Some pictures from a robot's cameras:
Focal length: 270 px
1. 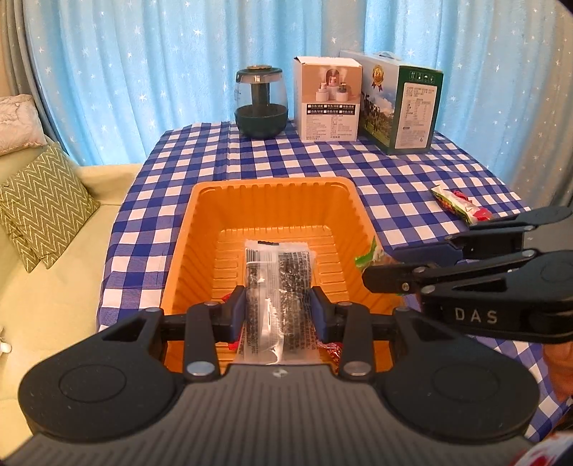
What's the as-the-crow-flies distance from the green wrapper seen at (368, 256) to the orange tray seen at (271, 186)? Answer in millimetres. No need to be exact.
Somewhere around 197 millimetres.

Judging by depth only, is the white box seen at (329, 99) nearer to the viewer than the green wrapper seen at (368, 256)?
nope

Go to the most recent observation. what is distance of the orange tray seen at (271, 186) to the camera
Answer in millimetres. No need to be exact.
The depth is 345 millimetres.

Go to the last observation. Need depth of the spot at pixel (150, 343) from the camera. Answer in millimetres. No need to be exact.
Maybe 69 millimetres.

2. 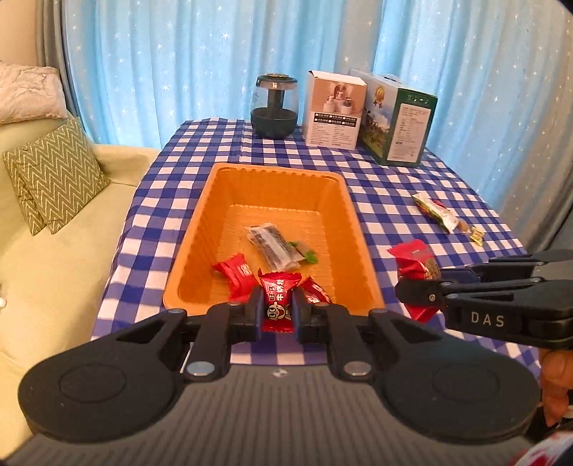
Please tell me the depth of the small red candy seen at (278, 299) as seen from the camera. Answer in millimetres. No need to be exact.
Its depth is about 143 millimetres.

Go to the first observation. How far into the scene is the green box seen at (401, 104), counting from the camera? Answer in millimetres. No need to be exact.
It's 455 millimetres away.

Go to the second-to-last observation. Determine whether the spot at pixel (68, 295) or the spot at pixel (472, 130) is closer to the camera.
The spot at pixel (68, 295) is closer.

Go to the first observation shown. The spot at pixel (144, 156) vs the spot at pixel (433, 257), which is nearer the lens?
Looks like the spot at pixel (433, 257).

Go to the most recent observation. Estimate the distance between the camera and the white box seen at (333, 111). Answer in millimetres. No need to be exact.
I'd say 604 millimetres.

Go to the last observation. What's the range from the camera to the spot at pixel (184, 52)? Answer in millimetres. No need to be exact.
It's 804 millimetres away.

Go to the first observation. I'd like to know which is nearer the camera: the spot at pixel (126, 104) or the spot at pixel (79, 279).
The spot at pixel (79, 279) is in front.

